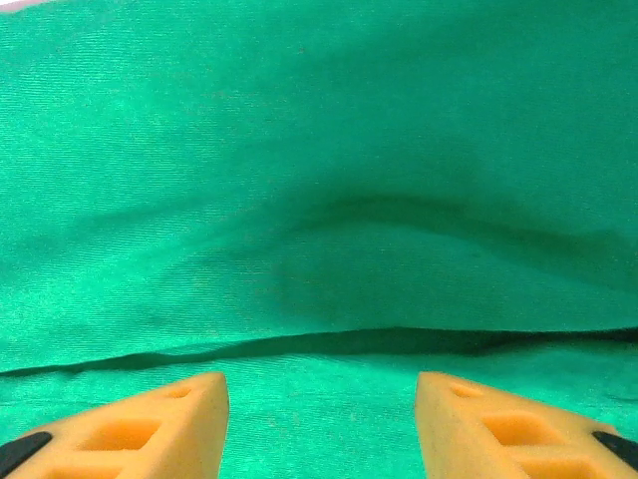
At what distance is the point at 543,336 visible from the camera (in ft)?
0.378

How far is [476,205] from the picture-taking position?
0.369 feet

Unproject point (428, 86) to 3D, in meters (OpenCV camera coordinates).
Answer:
(0.031, -0.044, 0.110)

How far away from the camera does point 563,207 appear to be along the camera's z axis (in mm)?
108

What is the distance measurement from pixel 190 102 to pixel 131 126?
0.022 metres

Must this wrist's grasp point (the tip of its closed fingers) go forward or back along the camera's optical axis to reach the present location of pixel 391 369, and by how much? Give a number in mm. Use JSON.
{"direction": "forward", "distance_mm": 28}

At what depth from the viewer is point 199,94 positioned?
12.0 centimetres

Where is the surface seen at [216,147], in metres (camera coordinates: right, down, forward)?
(-0.032, -0.030, 0.122)

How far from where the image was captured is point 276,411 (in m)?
0.131

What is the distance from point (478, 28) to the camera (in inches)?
4.16

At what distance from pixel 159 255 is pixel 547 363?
0.124 meters

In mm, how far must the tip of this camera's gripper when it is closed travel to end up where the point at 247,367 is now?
44

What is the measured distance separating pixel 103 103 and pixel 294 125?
63 mm

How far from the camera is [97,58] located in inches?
4.80

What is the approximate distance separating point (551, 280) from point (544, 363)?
0.96 inches

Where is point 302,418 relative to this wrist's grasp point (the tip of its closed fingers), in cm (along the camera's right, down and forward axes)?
(-0.6, 2.3, 3.6)

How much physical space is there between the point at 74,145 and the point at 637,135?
0.167 metres

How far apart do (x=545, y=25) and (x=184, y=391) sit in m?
0.127

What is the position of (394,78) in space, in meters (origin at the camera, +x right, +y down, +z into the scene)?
(0.021, -0.047, 0.111)

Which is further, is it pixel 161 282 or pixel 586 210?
pixel 161 282

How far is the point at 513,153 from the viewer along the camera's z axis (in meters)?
0.108

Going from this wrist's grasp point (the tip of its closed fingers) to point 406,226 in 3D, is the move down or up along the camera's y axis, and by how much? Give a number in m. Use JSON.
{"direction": "up", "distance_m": 0.041}

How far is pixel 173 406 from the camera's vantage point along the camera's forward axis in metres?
0.073

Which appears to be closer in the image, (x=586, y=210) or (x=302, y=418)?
(x=586, y=210)
